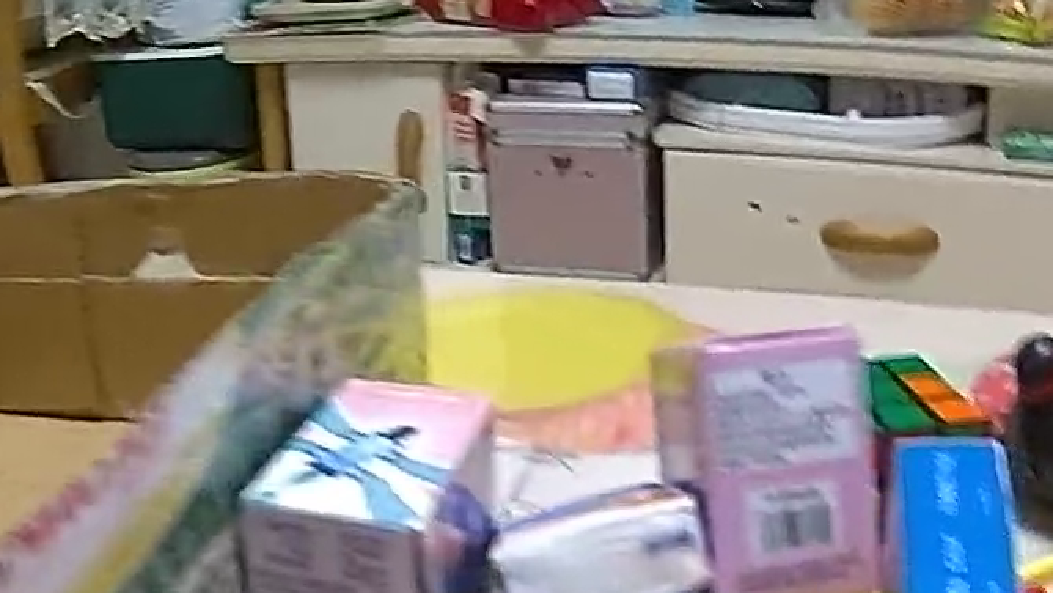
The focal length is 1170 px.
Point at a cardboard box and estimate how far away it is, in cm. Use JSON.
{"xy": [365, 529], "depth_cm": 25.7}
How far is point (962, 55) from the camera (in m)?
1.191
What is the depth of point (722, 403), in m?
0.278
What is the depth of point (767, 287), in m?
1.362
